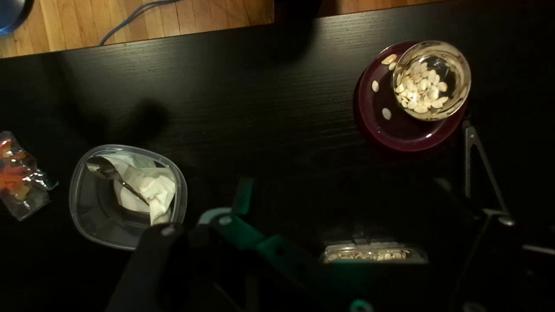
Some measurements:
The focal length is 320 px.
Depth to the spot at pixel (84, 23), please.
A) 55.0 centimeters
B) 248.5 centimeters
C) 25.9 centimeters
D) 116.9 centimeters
D
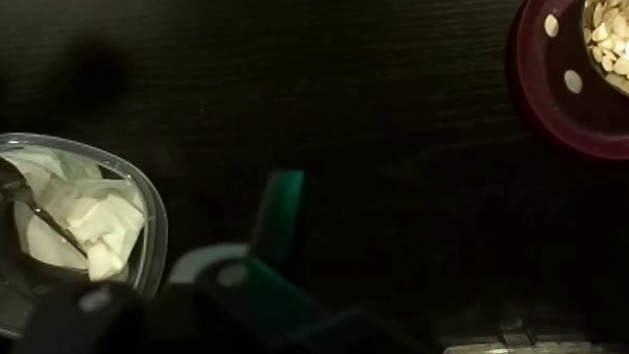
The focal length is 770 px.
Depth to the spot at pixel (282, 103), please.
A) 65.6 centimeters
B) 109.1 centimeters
A
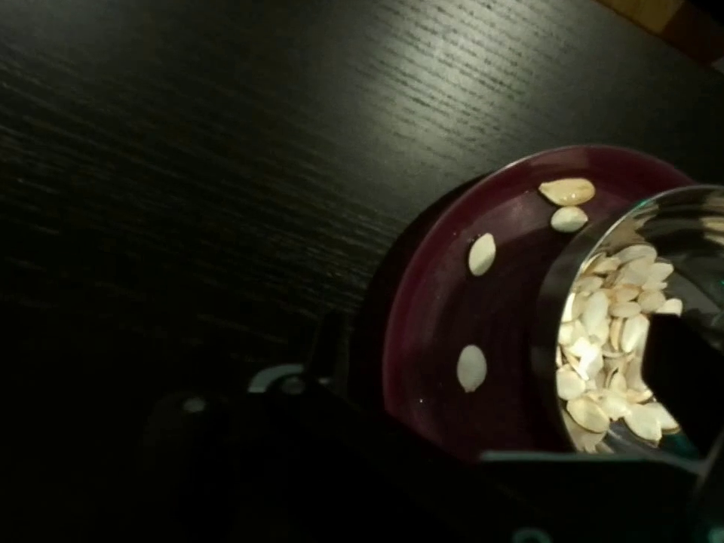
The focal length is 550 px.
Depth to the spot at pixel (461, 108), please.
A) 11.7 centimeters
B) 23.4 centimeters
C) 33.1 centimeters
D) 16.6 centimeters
B
